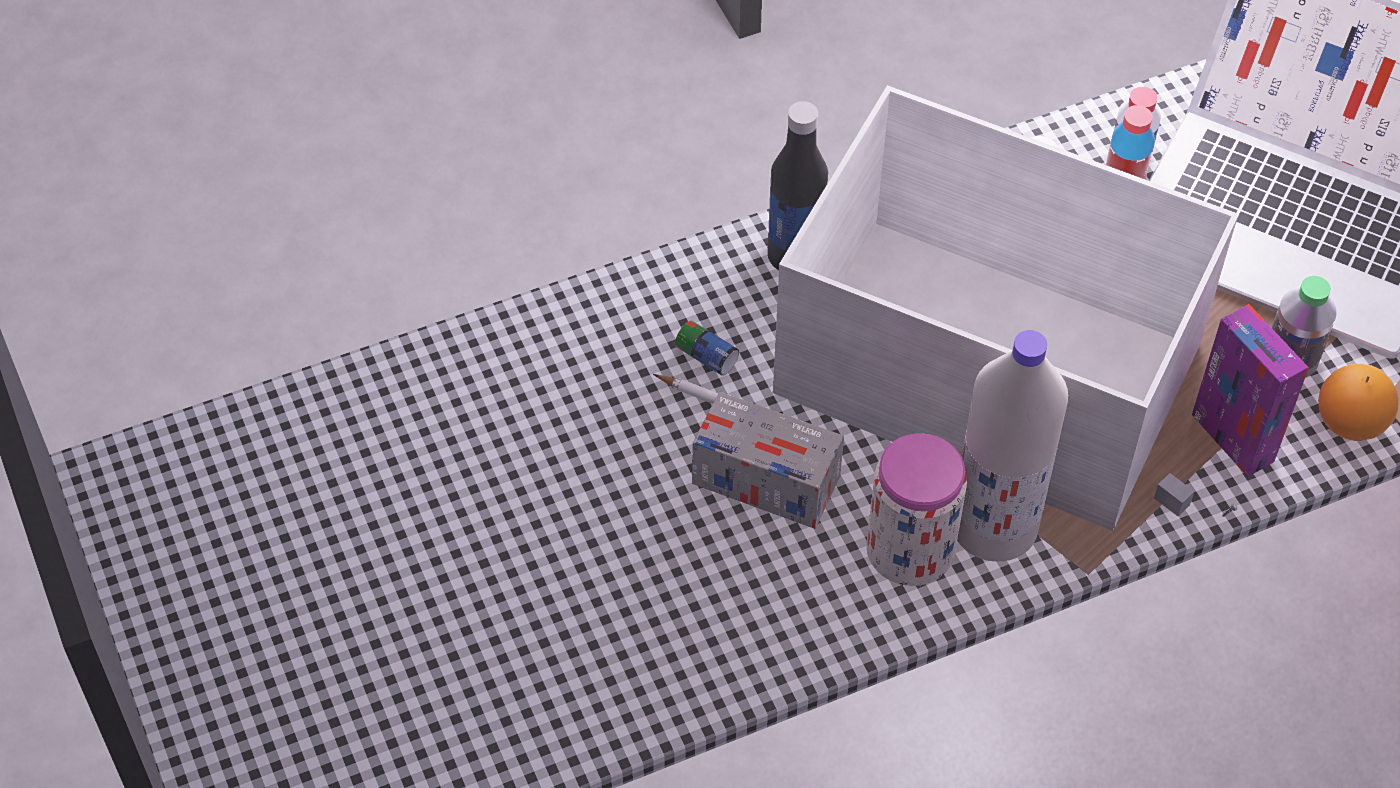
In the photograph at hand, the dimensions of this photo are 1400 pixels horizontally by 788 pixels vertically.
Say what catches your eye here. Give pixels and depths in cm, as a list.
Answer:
- block (1174,494): 243.3 cm
- jar (916,509): 228.6 cm

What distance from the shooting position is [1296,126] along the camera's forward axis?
269.9cm

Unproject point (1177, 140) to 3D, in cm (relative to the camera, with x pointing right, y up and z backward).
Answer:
(53.7, 28.5, -272.0)

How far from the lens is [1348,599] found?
3.487m

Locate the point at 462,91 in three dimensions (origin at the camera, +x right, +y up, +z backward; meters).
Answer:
(-0.397, 0.505, -4.036)

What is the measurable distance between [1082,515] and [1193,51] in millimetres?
1852

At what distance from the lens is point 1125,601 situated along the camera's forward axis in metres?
3.483

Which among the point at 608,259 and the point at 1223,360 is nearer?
the point at 1223,360

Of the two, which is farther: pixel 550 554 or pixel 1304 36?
pixel 1304 36

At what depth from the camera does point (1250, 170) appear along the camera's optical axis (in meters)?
2.694

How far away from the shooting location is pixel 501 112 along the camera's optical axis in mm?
4010

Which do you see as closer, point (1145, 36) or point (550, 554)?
point (550, 554)

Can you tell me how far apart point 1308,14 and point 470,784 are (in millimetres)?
1241

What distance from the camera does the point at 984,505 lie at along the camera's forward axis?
234.3 centimetres

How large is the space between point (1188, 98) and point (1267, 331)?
1.596 feet

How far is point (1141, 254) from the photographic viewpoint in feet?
8.190

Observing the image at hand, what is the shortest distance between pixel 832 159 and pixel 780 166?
1.463m

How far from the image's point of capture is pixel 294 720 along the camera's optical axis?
7.592ft
